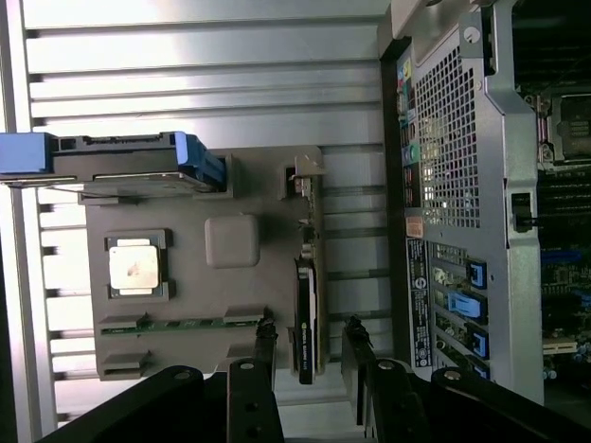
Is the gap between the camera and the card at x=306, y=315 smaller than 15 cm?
No.
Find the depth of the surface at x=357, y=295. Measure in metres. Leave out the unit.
0.355
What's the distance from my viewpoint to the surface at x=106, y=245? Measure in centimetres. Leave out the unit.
32.7
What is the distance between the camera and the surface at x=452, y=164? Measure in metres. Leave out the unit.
0.244
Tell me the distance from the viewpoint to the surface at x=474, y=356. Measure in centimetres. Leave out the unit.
22.5
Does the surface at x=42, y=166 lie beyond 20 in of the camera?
No.
